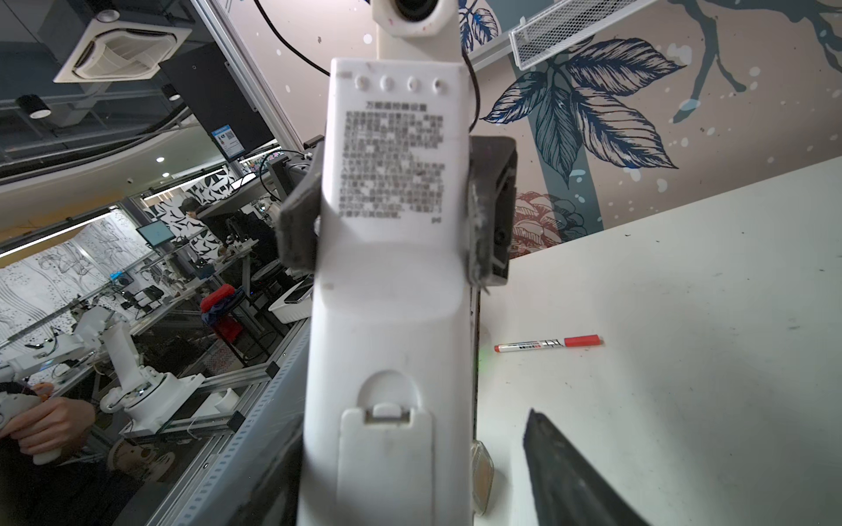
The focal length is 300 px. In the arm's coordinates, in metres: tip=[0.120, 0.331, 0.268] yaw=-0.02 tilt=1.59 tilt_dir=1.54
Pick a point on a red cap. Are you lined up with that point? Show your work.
Red cap: pixel (592, 340)
Spot straight below the gripper: (416, 427)
Error right in the image ≈ 0.141 m
Error up in the image ≈ 0.241 m
Image right, in the arm's axes = (cos(yaw), sin(yaw)) = (cos(-0.02), sin(-0.02)) = (1.000, -0.020)
Image up, in the arm's axes = (-sin(yaw), cos(yaw)) = (0.020, 1.000)
Move = error right × image right + error up × image up = 0.141 × (1.000, -0.020) + 0.241 × (0.020, 1.000) = (0.146, 0.238) m
Goal = tip + move = (0.120, 0.331) + (0.146, 0.238) = (0.266, 0.569) m
Length of the move = √(0.146² + 0.238²) = 0.279 m
Lined up (within 0.02 m)? 0.279 ≥ 0.02, so no
